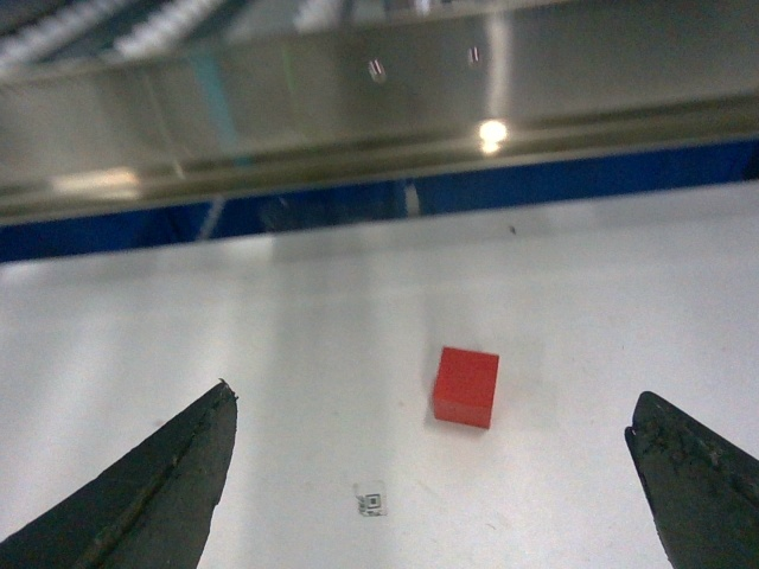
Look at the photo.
- How far away is the block from the hand's fingertips? I need it in cm.
- 18.6 cm
